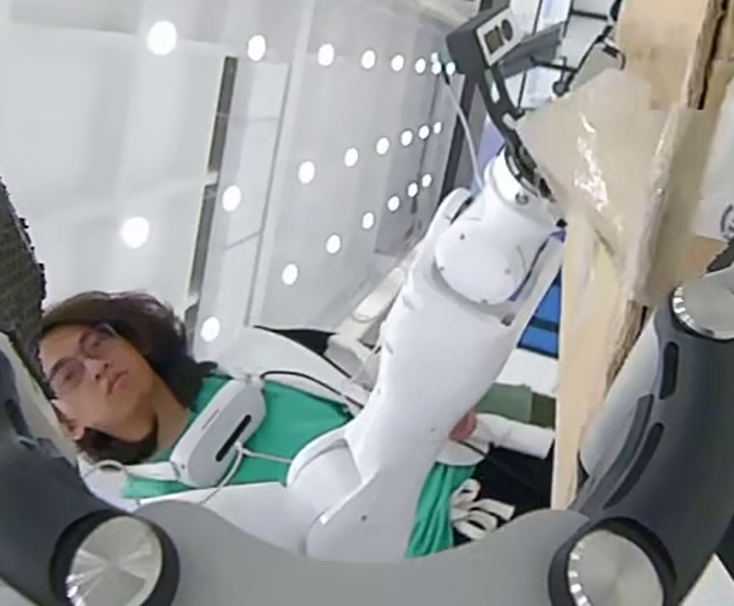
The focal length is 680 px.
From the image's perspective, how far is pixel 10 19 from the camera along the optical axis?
3674 millimetres

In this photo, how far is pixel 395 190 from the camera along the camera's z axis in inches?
269.89

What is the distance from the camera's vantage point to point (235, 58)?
513.8cm

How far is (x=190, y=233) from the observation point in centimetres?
533.4

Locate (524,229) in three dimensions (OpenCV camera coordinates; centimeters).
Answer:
(11.4, -5.2, 53.1)

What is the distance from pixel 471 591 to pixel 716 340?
1.56 inches

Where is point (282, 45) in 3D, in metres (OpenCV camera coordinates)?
(-0.825, -2.124, 5.570)

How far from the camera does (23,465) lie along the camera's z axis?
79 mm

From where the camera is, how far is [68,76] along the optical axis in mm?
4081

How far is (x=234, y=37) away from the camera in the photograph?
16.836ft

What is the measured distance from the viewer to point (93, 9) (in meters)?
4.077

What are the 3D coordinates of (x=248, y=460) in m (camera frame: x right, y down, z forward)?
(-0.159, 0.195, 0.946)

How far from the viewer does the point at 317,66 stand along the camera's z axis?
586.5 centimetres
